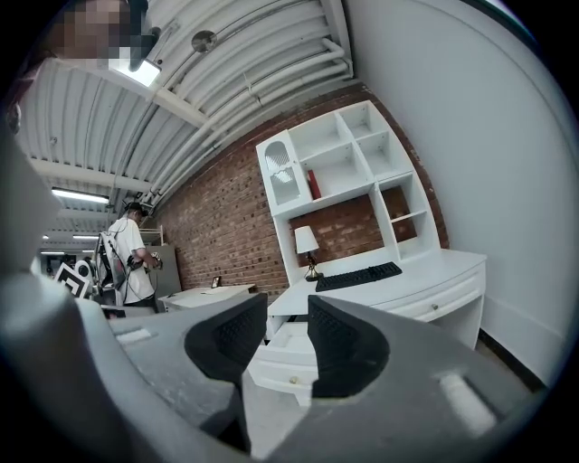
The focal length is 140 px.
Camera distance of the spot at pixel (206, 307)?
65 mm.
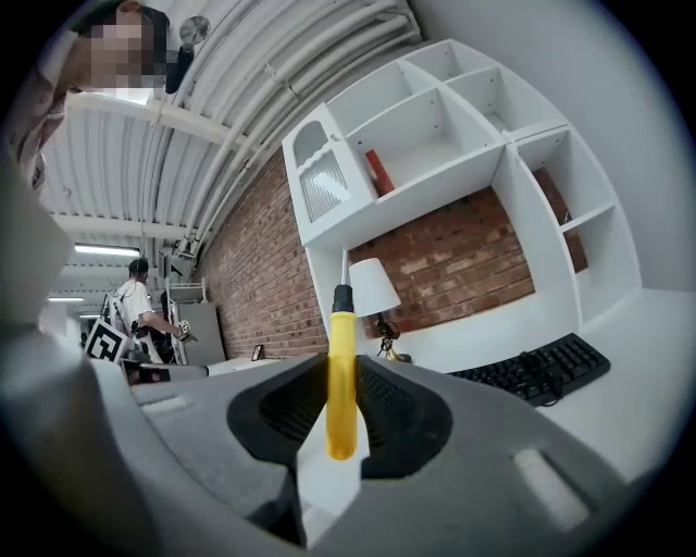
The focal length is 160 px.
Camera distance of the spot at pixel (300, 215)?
596 mm.
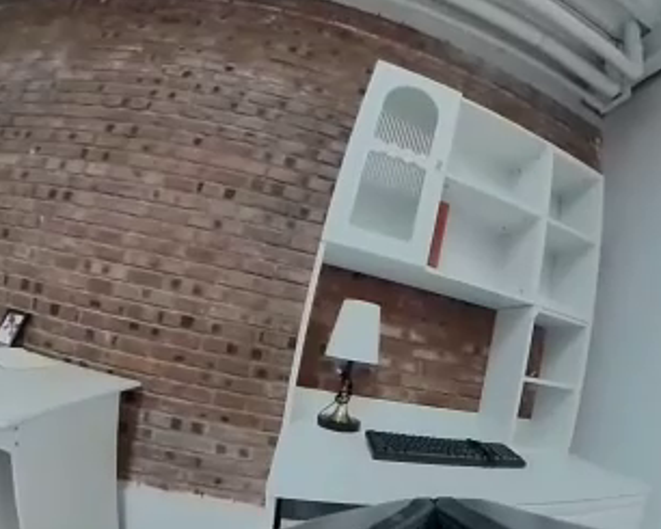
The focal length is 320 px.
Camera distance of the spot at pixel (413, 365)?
1160 mm.
